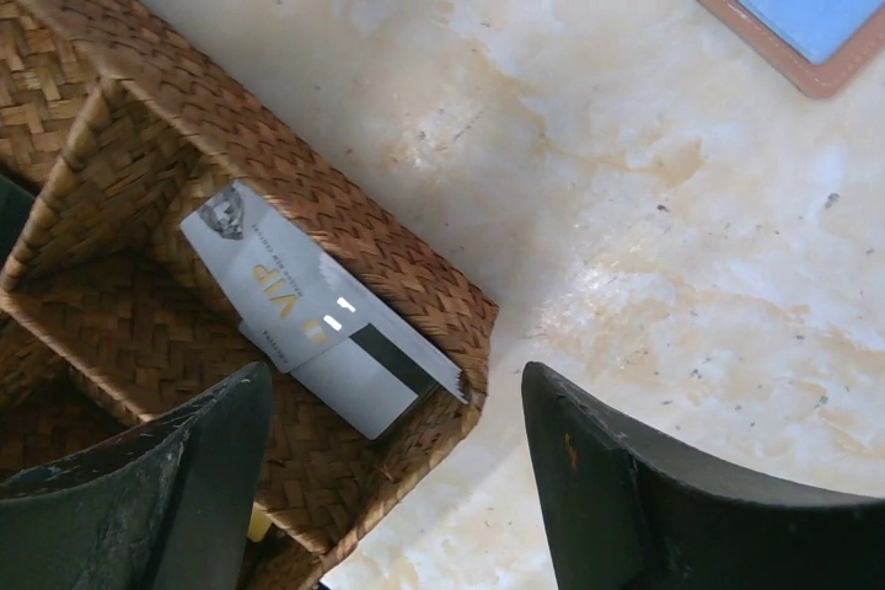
gap fingertips the card holder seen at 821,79 ... 18.1 cm
the near-edge woven basket seen at 101,110 distance from fingertips ... 11.8 cm
